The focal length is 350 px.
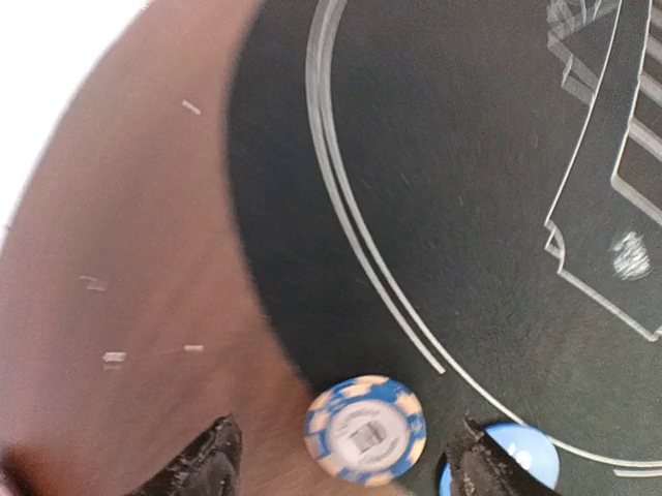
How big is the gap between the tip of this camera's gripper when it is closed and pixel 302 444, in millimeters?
47

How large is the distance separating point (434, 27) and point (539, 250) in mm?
116

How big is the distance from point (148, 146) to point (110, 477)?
0.193m

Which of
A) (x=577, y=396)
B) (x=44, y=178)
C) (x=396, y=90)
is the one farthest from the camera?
(x=44, y=178)

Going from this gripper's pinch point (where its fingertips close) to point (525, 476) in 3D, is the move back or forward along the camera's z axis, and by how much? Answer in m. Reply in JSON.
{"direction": "back", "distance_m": 0.035}

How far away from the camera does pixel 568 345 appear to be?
0.113 m

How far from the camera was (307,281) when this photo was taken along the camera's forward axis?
13.6 centimetres

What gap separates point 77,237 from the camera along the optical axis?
0.168 metres

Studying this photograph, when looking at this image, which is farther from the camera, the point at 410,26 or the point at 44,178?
the point at 44,178

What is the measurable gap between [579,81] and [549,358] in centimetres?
12.8

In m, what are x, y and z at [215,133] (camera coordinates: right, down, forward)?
(-0.061, -0.061, 0.156)

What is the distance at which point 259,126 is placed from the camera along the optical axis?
150mm

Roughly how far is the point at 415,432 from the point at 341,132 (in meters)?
0.122

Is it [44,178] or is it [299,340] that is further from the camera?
[44,178]

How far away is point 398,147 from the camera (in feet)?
0.447

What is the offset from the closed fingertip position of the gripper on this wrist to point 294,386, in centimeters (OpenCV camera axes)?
(-2.0, -0.1, 4.0)

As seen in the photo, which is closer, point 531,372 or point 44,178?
point 531,372

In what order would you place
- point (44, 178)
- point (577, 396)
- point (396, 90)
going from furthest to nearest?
1. point (44, 178)
2. point (396, 90)
3. point (577, 396)

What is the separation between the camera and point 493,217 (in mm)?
126

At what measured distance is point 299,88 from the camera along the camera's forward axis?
0.149 m

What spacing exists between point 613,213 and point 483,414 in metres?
0.100

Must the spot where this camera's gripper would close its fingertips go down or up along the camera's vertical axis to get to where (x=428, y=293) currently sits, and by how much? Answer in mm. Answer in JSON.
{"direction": "up", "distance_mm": 40}

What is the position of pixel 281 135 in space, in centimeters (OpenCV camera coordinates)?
(-2.6, -5.5, 14.7)

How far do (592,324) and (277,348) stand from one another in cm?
12.8

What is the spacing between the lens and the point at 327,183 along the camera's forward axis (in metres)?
0.140

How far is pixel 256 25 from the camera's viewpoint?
161 millimetres

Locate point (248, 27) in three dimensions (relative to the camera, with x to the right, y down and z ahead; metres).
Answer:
(-0.052, -0.130, 0.162)
